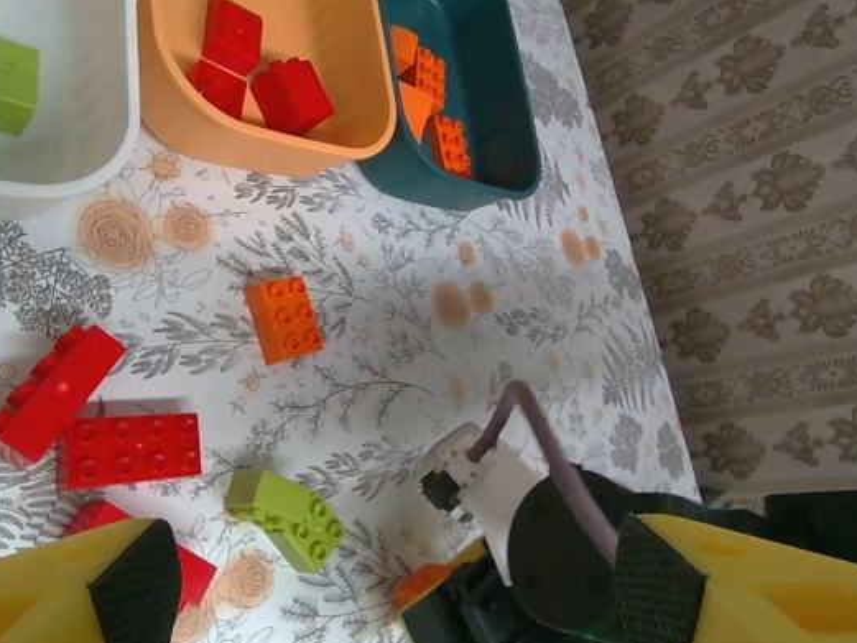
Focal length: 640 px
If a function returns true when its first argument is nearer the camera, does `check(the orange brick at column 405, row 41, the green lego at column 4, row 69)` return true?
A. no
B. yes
A

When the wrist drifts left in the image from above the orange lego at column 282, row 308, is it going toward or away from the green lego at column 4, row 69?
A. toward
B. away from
A

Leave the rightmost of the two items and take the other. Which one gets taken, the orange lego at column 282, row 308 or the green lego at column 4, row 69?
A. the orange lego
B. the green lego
B

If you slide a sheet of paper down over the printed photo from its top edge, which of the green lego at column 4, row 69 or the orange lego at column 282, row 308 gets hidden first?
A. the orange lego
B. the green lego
B

